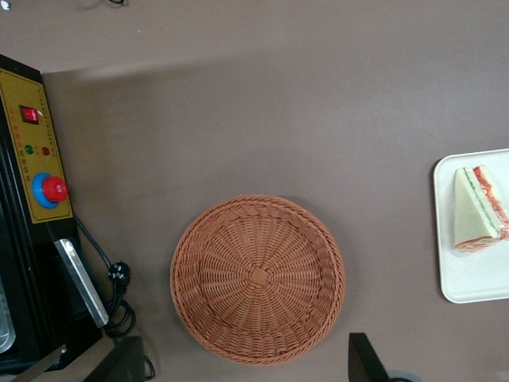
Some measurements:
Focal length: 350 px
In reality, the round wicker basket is 0.287 meters wide.
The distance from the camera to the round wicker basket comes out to 0.627 meters.
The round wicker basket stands 0.056 meters high.
